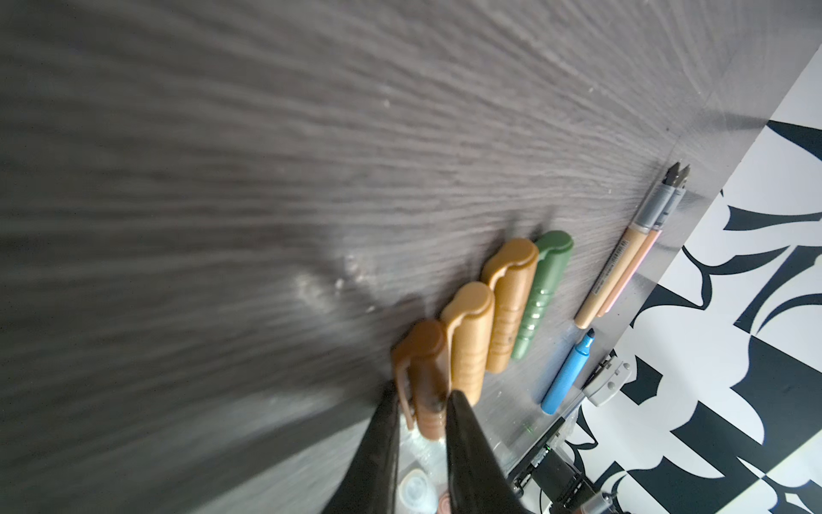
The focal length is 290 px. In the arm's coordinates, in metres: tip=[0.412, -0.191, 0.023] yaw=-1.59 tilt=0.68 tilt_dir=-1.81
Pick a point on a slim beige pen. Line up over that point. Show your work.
Slim beige pen: at (638, 231)
Where the gripper would land: (418, 411)
Error right in the picture ≈ 0.183 m
Error up in the picture ≈ -0.003 m
Picture right, in the arm's axes = (cos(yaw), sin(yaw)) = (cos(-1.59), sin(-1.59)) = (-0.019, -1.000)
Picture up, in the arm's axes = (-sin(yaw), cos(yaw)) = (1.000, -0.019)
Move = error right · picture right + error up · picture up = 0.183 · (-0.019, -1.000) + (-0.003) · (1.000, -0.019) = (-0.006, -0.183) m
Goal = tip + move = (0.412, -0.191) + (-0.006, -0.183) = (0.406, -0.374) m
Distance to move = √((-0.006)² + (-0.183)²) = 0.183 m
Already lined up (within 0.02 m)? 0.183 ≥ 0.02, so no
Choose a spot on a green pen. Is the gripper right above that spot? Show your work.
Green pen: at (555, 245)
Where the gripper would land: (418, 411)
Error right in the picture ≈ 0.061 m
Error up in the picture ≈ 0.037 m
Picture right, in the arm's axes = (cos(yaw), sin(yaw)) = (cos(-1.59), sin(-1.59)) = (-0.019, -1.000)
Picture up, in the arm's axes = (-sin(yaw), cos(yaw)) = (1.000, -0.019)
Move = error right · picture right + error up · picture up = 0.061 · (-0.019, -1.000) + 0.037 · (1.000, -0.019) = (0.036, -0.062) m
Goal = tip + move = (0.412, -0.191) + (0.036, -0.062) = (0.448, -0.253) m
Distance to move = √(0.036² + (-0.062)²) = 0.072 m
Lined up (within 0.02 m)? 0.072 ≥ 0.02, so no
